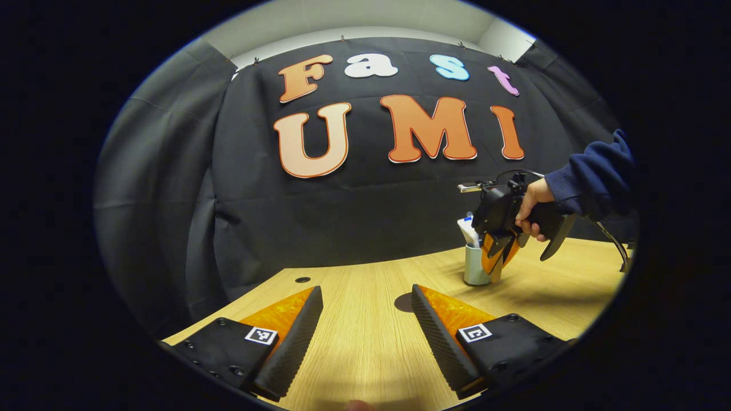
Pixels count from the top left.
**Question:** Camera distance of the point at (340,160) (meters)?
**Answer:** 0.617

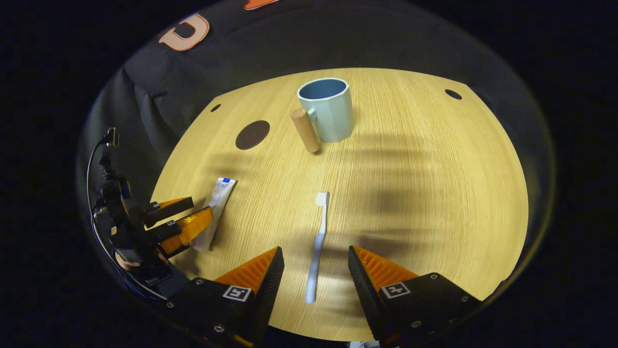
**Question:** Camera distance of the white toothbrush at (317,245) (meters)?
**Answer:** 0.189

